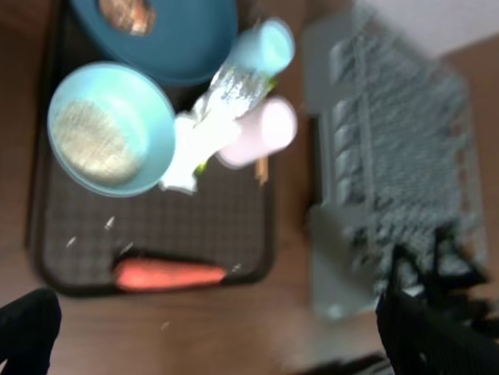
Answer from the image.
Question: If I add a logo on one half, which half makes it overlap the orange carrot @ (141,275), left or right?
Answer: Left

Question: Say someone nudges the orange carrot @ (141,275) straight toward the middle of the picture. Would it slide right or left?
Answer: Right

